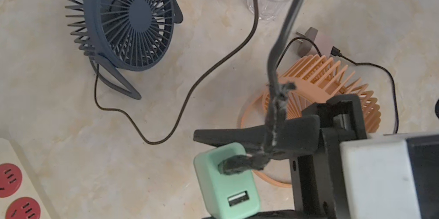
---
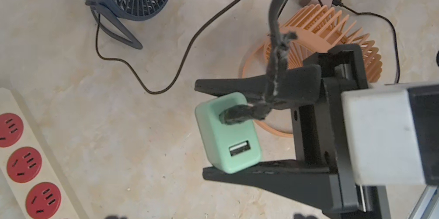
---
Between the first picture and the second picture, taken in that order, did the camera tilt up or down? Down.
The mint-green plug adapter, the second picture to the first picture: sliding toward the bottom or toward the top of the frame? Toward the bottom.
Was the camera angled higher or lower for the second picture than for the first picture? Lower.
